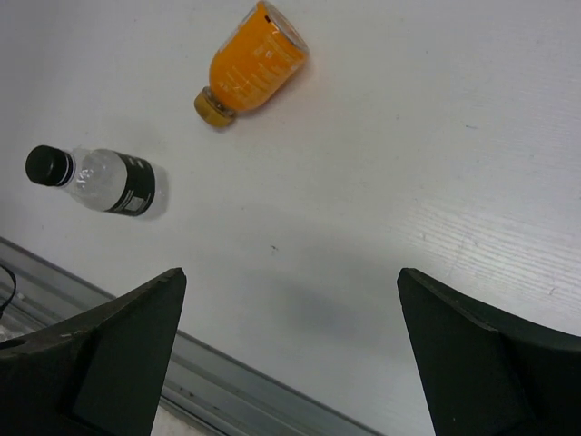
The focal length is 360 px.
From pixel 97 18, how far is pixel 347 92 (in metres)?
0.37

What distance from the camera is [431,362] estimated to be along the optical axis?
0.373 ft

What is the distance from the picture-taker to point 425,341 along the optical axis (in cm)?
11.9

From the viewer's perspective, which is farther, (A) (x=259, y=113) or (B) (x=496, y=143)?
(A) (x=259, y=113)

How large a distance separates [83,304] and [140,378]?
38.3 cm

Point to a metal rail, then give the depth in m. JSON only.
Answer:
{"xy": [226, 399], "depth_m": 0.349}

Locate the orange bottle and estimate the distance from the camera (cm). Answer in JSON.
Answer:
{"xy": [251, 66], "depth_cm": 31.6}

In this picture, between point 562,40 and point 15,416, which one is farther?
point 562,40

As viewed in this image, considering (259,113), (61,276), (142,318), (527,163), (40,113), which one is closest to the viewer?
(142,318)

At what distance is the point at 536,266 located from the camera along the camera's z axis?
275 millimetres

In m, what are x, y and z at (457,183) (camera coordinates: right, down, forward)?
(0.138, -0.031, 0.301)

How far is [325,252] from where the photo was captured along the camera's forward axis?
1.090 ft

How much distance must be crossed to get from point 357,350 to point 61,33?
56.1cm

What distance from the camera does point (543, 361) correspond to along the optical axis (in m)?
0.06

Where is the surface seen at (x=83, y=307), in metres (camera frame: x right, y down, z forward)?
(-0.254, 0.105, 0.425)

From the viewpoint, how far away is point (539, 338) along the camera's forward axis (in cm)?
7.2

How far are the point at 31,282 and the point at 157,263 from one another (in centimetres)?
20.2

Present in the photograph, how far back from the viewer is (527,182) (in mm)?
284

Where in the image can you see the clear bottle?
(95, 178)

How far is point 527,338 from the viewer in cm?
7.2
